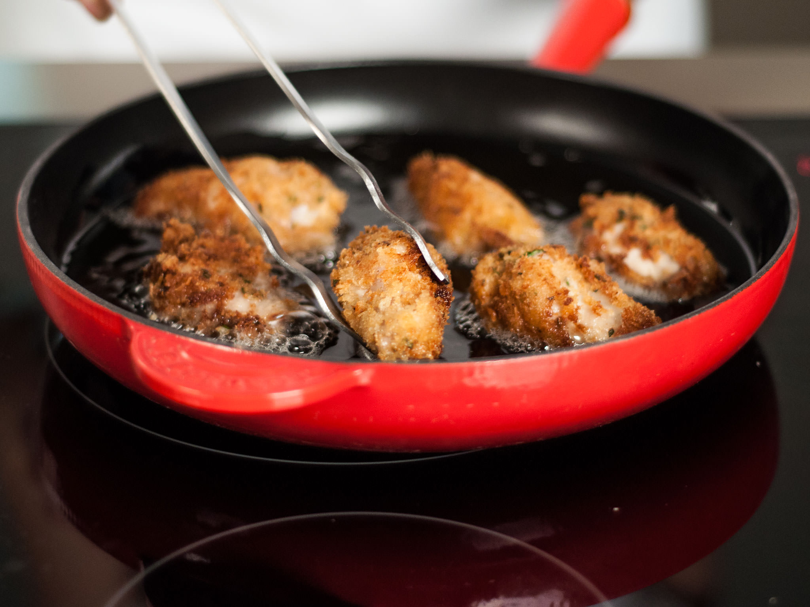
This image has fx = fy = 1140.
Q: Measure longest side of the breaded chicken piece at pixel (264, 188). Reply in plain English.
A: Roughly 0.088 m.
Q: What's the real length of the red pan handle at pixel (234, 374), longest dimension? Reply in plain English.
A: It measures roughly 0.068 m.
